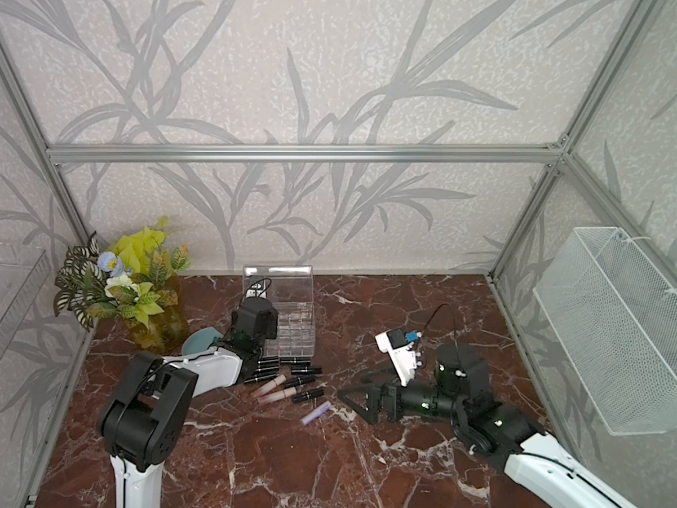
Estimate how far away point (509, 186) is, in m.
1.060
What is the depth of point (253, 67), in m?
0.846
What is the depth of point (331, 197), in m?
1.084
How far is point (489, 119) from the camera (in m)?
0.932
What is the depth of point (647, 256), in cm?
73.3
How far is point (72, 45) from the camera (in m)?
0.807
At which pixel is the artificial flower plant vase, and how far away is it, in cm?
(134, 279), 90.8 cm
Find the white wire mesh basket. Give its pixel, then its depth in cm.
(651, 369), 61.7 cm
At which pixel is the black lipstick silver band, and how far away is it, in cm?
(301, 398), 96.7 cm
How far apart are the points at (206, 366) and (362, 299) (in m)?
0.647
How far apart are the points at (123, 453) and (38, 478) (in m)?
0.475
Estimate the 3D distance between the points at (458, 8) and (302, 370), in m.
0.796
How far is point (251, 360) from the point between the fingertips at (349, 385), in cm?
18.3
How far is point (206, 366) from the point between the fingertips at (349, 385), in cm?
26.1
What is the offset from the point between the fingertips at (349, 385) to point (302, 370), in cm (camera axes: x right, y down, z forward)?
-7.0, 1.5, 27.2
